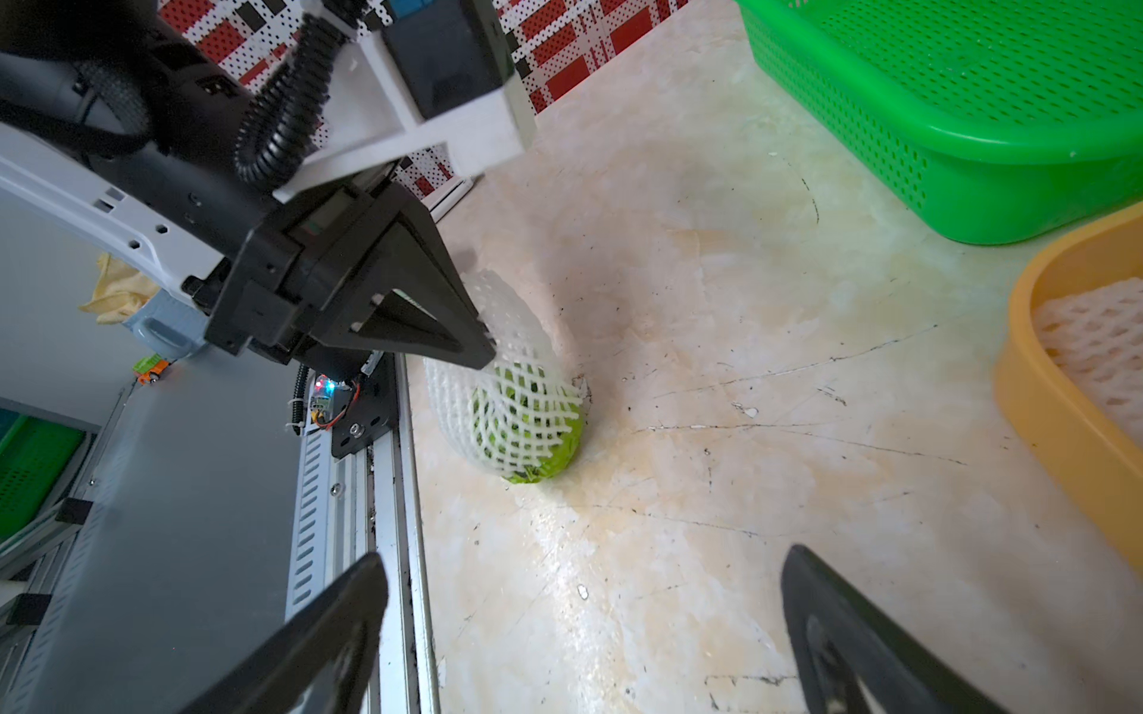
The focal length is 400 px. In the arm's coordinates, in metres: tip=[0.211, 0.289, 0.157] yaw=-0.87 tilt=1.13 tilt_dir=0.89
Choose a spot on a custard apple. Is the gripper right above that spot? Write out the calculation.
Custard apple: at (546, 466)
Going straight down, the gripper lands at: (685, 624)
Gap right in the image ≈ -0.073 m
Gap up in the image ≈ 0.081 m
Image right, in the arm's axes = (cos(yaw), sin(yaw)) = (cos(-0.87), sin(-0.87)) = (0.645, -0.764)
Image up, in the arm's axes = (-sin(yaw), cos(yaw)) = (0.764, 0.645)
Move = gap right · image right + gap up · image up = -0.073 · (0.645, -0.764) + 0.081 · (0.764, 0.645) = (0.015, 0.108) m
New position = tip + move = (0.211, 0.289) + (0.015, 0.108) = (0.226, 0.397) m
Length of the move = √(0.015² + 0.108²) = 0.109 m
Lined up (within 0.02 m)? 0.109 ≥ 0.02, so no
